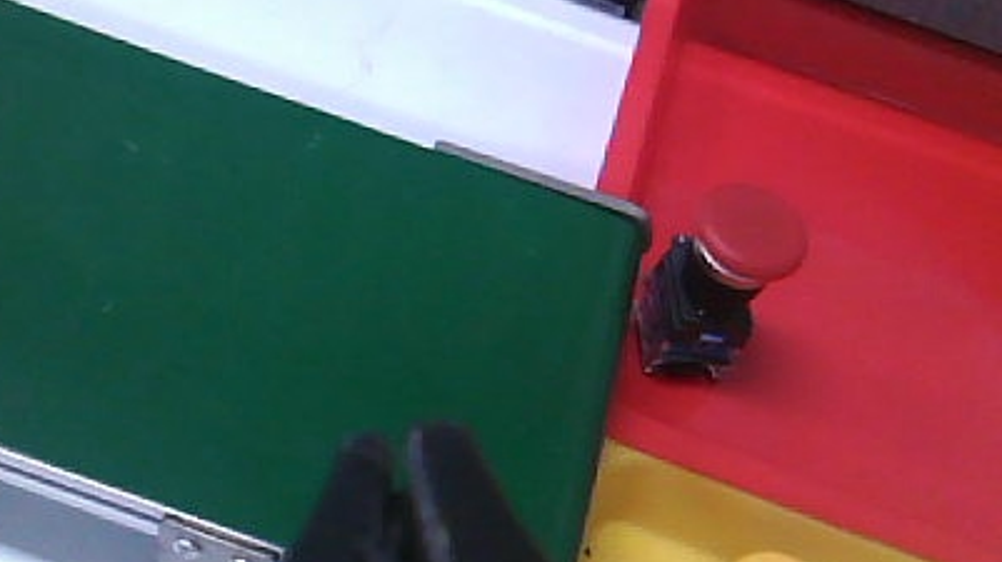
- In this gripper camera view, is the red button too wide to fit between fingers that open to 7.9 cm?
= no
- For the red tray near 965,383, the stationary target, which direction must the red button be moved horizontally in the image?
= right
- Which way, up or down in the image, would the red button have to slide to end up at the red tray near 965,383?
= down
